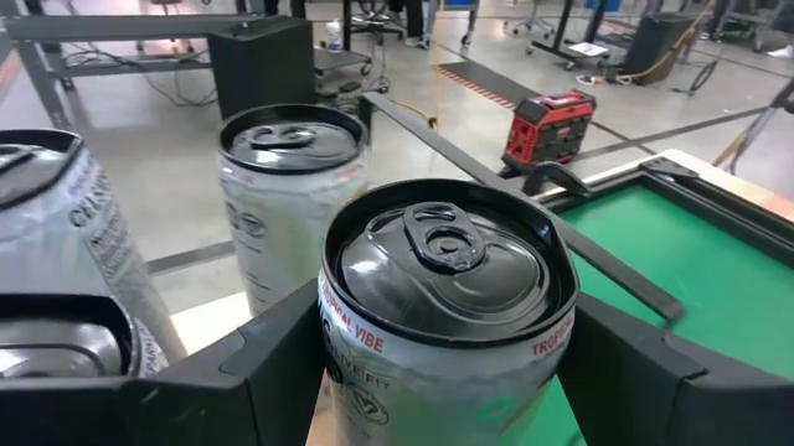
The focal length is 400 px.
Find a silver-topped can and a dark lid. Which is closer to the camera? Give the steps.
Silver-topped can: pixel (67, 242), depth ≈ 11.5 cm
Dark lid: pixel (293, 138), depth ≈ 14.7 cm
Compare the depths: 11.5 < 14.7
Answer: silver-topped can
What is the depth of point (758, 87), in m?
4.02
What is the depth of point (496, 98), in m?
3.27
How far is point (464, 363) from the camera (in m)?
0.07
